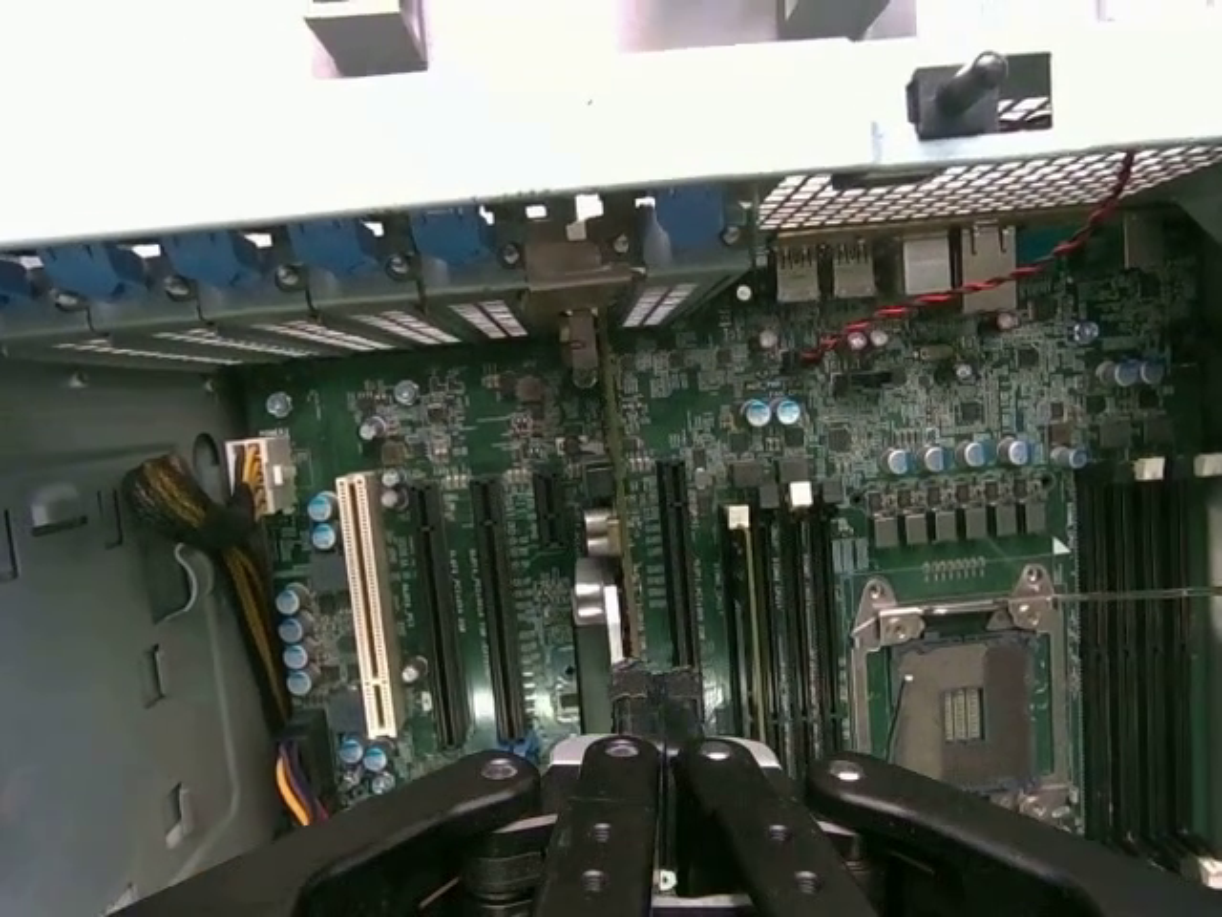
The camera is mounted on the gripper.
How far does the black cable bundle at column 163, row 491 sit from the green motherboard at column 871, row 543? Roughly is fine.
8 inches
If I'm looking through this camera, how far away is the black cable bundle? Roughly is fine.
7 inches
